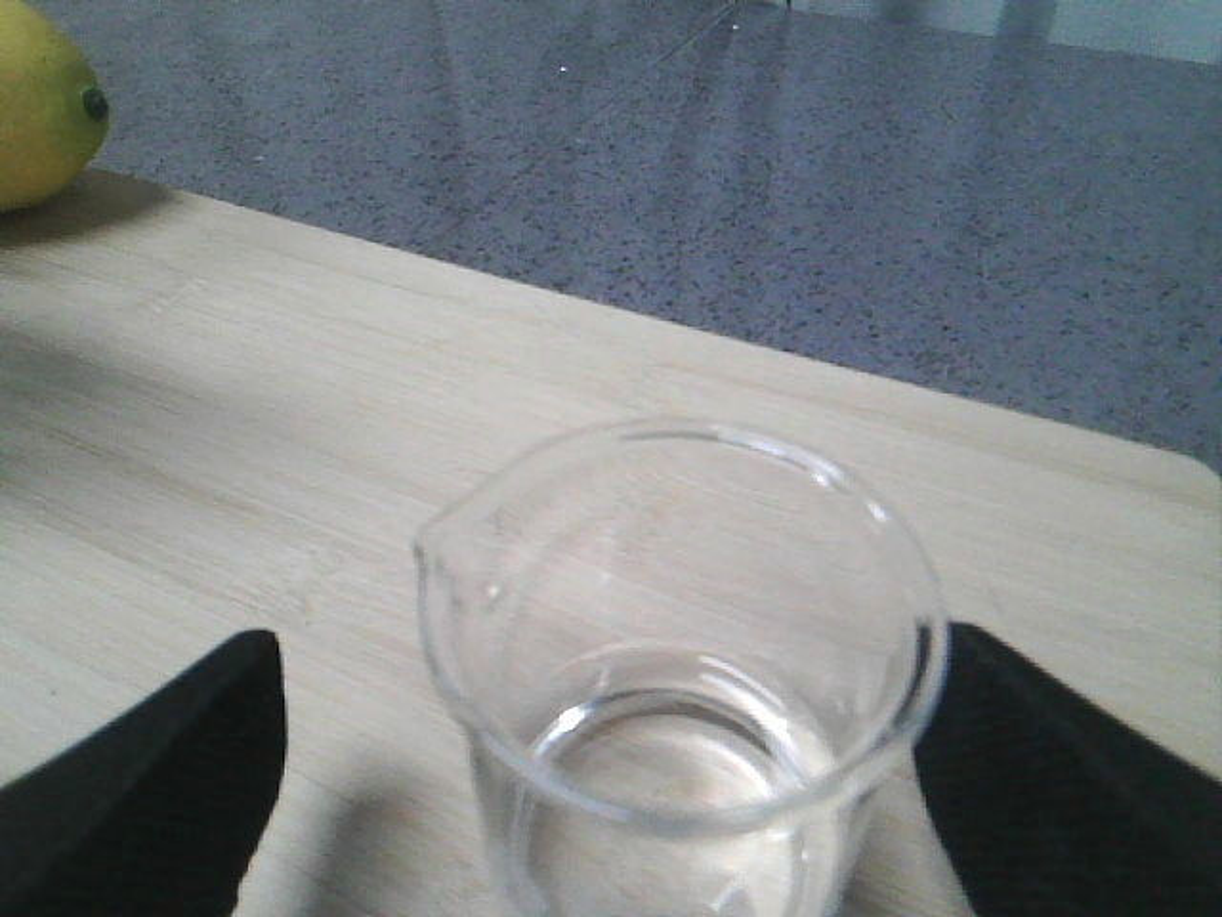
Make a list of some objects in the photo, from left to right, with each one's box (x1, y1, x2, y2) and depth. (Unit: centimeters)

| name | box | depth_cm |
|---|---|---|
| yellow lemon | [0, 0, 109, 212] | 24.8 |
| clear glass beaker | [416, 420, 947, 917] | 15.2 |

